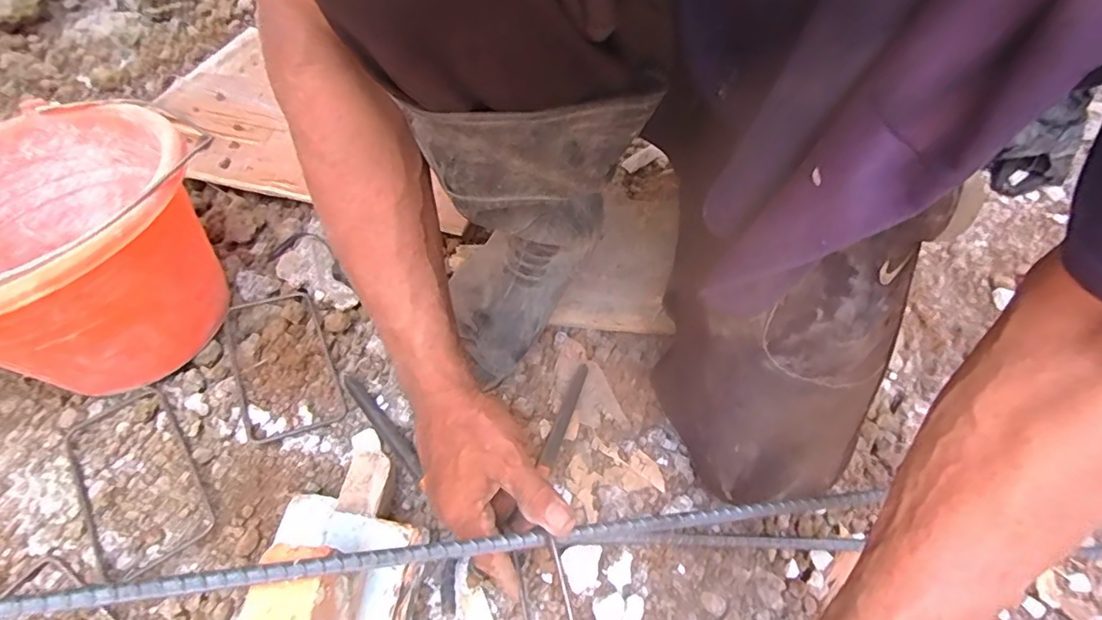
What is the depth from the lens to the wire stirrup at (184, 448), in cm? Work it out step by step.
Opposite edges: (106, 410), (165, 562)
Physical size across the line of sight ~ 13.0 cm
Size in pixels = sqrt((165 - 106)**2 + (562 - 410)**2) = 163 px
Focal length ~ 550 px
Depth = focal length * physical size / size in pixels = 550 * 13.0 / 163 = 43.9 cm
